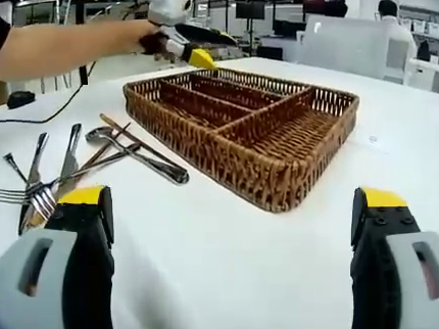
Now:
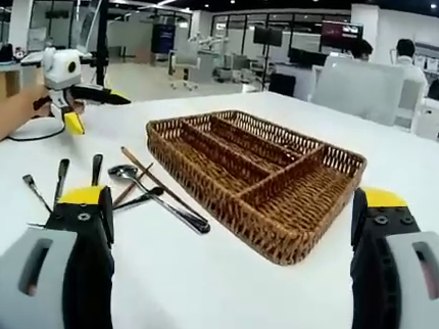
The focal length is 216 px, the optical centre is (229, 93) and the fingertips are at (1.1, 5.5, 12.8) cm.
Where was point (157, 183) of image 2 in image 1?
[134, 140]
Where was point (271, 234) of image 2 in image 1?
[254, 169]
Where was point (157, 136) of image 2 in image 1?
[134, 94]
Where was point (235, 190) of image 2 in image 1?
[211, 128]
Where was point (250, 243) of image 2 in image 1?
[234, 189]
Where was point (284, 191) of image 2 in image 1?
[271, 135]
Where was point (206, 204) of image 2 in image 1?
[184, 153]
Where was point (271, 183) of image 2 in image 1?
[253, 122]
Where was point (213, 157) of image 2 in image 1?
[193, 110]
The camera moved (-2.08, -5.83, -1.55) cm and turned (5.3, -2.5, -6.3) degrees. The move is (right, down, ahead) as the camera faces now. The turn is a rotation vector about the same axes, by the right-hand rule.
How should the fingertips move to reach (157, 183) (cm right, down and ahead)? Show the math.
Match in image 1: (134, 140)
Lens distortion: too large to triangulate
Depth: about 29.3 cm
Right of the camera: about -10.8 cm
Down from the camera: about 13.5 cm
Offset = (right, down, depth) - fingertips = (-10.8, 13.5, 29.3) - (1.1, 5.5, 12.8) = (-11.9, 8.0, 16.5) cm
Would the fingertips close on that exact spot? no
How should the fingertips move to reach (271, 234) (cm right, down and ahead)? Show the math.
Match in image 1: (254, 169)
Lens distortion: too large to triangulate
Depth: about 17.8 cm
Right of the camera: about 4.1 cm
Down from the camera: about 14.0 cm
Offset = (right, down, depth) - fingertips = (4.1, 14.0, 17.8) - (1.1, 5.5, 12.8) = (3.0, 8.5, 5.0) cm
Would the fingertips close on that exact spot? no
